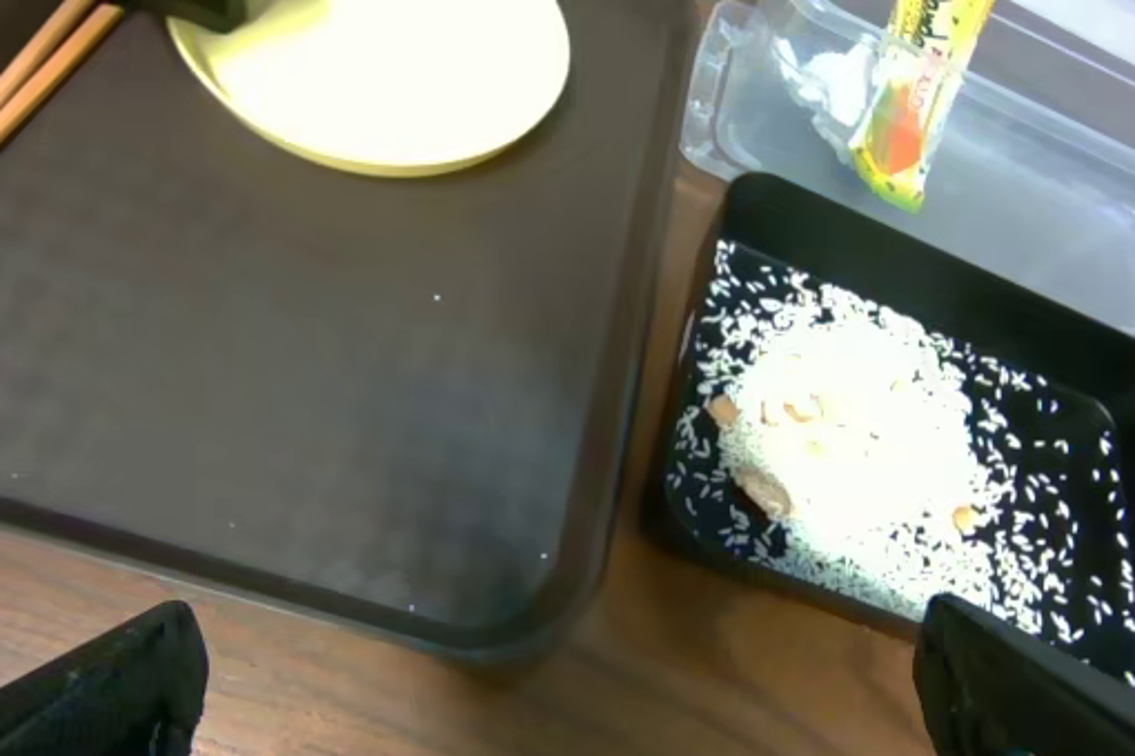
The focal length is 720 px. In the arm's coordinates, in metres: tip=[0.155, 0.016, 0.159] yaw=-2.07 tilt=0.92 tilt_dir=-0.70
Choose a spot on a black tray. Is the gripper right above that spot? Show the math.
Black tray: pixel (252, 365)
Spot straight below the gripper: (414, 716)
Offset right in the picture: about -0.073 m
Offset up in the picture: about 0.122 m
Picture right, in the arm's axes = (cos(yaw), sin(yaw)) = (cos(-2.07), sin(-2.07)) = (-0.479, -0.878)
Picture up, in the arm's axes = (-sin(yaw), cos(yaw)) = (0.878, -0.479)
Move = offset right * picture right + offset up * picture up = -0.073 * (-0.479, -0.878) + 0.122 * (0.878, -0.479) = (0.142, 0.006) m
Goal = tip + move = (0.155, 0.016) + (0.142, 0.006) = (0.297, 0.022) m
Distance to move = sqrt(0.142^2 + 0.006^2) = 0.142 m
Lined up (within 0.02 m)? 0.142 >= 0.02, so no
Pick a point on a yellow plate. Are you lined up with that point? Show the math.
Yellow plate: pixel (390, 87)
Spot straight below the gripper: (414, 716)
Offset right in the picture: about -0.039 m
Offset up in the picture: about 0.274 m
Picture right, in the arm's axes = (cos(yaw), sin(yaw)) = (cos(-2.07), sin(-2.07)) = (-0.479, -0.878)
Picture up, in the arm's axes = (-sin(yaw), cos(yaw)) = (0.878, -0.479)
Move = offset right * picture right + offset up * picture up = -0.039 * (-0.479, -0.878) + 0.274 * (0.878, -0.479) = (0.259, -0.097) m
Goal = tip + move = (0.155, 0.016) + (0.259, -0.097) = (0.414, -0.081) m
Distance to move = sqrt(0.259^2 + (-0.097)^2) = 0.277 m
Lined up (within 0.02 m)? 0.277 >= 0.02, so no
